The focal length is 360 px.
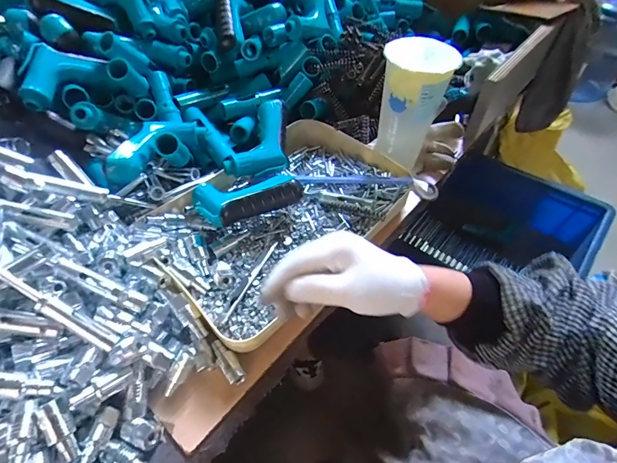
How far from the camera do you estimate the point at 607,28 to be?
1.285m

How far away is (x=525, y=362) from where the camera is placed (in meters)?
0.321

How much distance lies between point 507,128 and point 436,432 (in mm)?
946

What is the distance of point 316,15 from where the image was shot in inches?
22.84

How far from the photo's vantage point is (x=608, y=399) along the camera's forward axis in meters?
0.278

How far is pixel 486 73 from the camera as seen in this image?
612 mm

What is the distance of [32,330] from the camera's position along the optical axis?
325 mm

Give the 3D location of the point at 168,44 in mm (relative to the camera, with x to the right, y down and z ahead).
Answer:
(-218, -290, 555)

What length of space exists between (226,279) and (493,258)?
0.603 meters

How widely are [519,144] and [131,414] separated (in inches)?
49.95

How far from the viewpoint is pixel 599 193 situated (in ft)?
4.457

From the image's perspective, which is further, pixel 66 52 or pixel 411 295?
pixel 66 52

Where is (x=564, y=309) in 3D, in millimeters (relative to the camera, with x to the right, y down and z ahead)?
(227, 69, 317)

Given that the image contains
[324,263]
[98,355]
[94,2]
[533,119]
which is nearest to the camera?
[324,263]

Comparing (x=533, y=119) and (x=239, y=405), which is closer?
(x=239, y=405)

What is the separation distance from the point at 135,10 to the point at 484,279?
1.944 ft

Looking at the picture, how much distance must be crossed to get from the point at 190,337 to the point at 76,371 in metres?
0.104

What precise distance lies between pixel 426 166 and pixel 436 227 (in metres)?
0.243

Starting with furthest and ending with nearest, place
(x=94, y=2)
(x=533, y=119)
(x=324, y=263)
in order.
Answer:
(x=533, y=119) > (x=94, y=2) > (x=324, y=263)

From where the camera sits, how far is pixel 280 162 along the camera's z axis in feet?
1.624

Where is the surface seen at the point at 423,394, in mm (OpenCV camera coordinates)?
(165, 235, 514)

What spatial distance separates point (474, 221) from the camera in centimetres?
90.5
